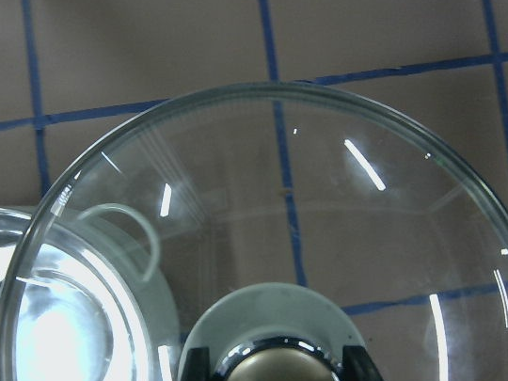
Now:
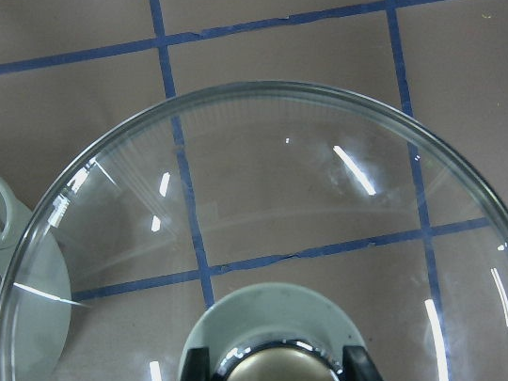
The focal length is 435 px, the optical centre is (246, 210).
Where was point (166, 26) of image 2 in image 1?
[281, 74]
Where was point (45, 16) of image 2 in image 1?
[165, 60]
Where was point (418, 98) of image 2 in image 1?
out of view
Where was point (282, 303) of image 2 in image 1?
moved
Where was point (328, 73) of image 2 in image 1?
[437, 122]
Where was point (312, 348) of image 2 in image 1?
moved
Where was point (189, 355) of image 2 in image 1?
on the gripper
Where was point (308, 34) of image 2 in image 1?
[417, 84]
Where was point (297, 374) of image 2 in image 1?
moved
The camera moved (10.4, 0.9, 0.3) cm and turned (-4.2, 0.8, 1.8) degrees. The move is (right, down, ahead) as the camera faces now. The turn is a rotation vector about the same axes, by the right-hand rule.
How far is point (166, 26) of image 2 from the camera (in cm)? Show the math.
Match in image 1: (281, 74)
Lens distortion: small
With the camera's turn undone = (281, 74) rotated by (4.2, -0.8, -1.8) degrees = (271, 37)
Shift in x = 271 - 166 = 105 px
Pixels from centre = 271 - 246 = 25 px
Depth = (focal length · move right - pixels from centre · move ahead) / shift = (435 · 10.4 - 25 · 0.3) / 105 = (4524 - 7.5) / 105 = 4516.5 / 105 = 43.0 cm
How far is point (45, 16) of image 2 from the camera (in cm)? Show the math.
Match in image 1: (165, 60)
Lens distortion: small
With the camera's turn undone = (165, 60) rotated by (4.2, -0.8, -1.8) degrees = (151, 26)
Shift in x = 151 - 45 = 106 px
Pixels from centre = 151 - 246 = -95 px
Depth = (focal length · move right - pixels from centre · move ahead) / shift = (435 · 10.4 - (-95) · 0.3) / 106 = (4524 - (-28.5)) / 106 = 4552.5 / 106 = 42.9 cm
